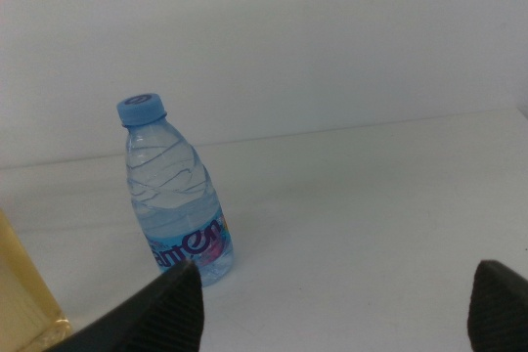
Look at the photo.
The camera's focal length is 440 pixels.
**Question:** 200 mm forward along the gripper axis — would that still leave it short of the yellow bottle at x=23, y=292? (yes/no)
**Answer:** No.

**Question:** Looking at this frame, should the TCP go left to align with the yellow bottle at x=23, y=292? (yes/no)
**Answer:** Yes.

